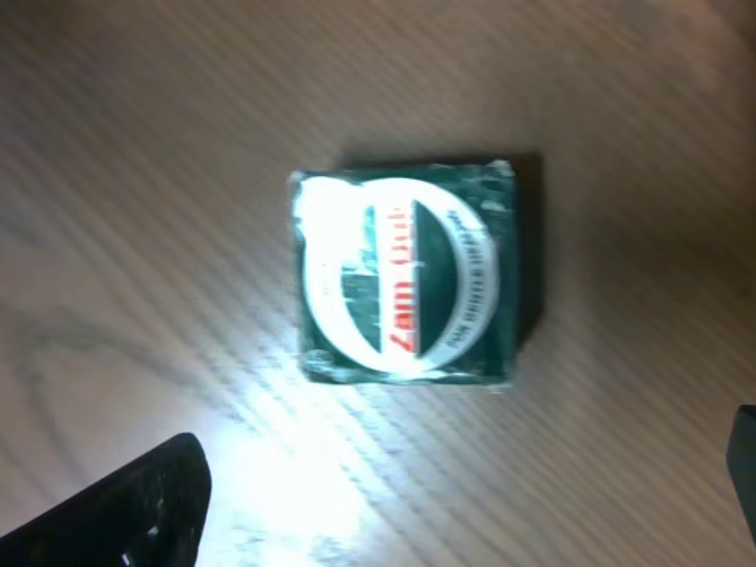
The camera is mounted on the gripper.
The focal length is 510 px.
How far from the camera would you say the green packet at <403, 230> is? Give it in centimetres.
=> about 14.3 cm
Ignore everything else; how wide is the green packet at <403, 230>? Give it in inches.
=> about 2.4 in
